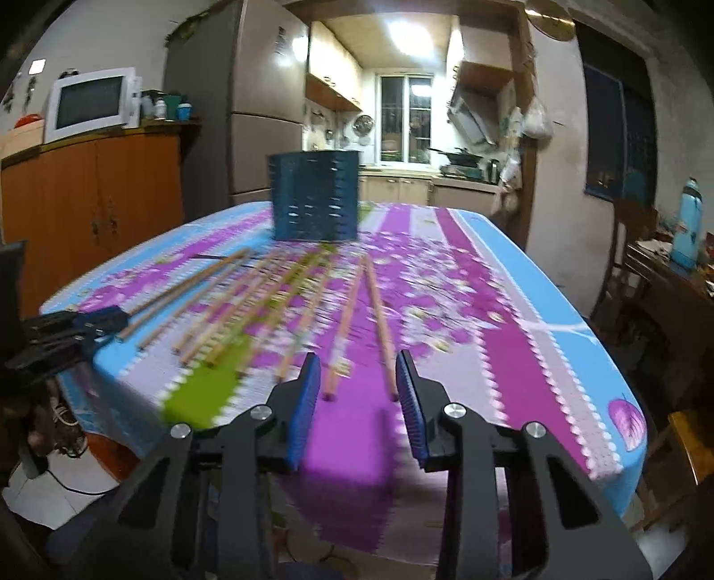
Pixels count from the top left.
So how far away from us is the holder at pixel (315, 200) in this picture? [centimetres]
37.9
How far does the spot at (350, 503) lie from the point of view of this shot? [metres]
0.095
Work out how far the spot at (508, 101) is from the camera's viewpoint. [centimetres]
139.5
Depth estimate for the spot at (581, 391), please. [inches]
5.2
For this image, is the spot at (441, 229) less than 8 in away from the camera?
no
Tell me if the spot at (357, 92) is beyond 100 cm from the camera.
yes
